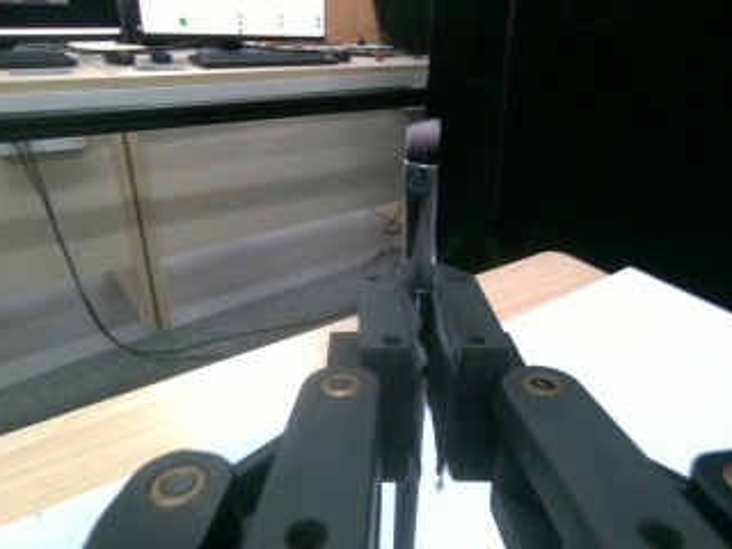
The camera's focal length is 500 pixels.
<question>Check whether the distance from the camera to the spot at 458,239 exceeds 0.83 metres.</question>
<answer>yes</answer>
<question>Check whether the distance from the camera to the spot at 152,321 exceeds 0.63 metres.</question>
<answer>yes</answer>
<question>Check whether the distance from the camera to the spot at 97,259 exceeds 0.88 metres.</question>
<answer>yes</answer>
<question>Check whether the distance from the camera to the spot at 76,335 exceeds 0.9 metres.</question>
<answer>yes</answer>
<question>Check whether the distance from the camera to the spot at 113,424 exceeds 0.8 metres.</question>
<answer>no</answer>
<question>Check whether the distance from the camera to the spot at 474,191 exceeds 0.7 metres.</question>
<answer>yes</answer>
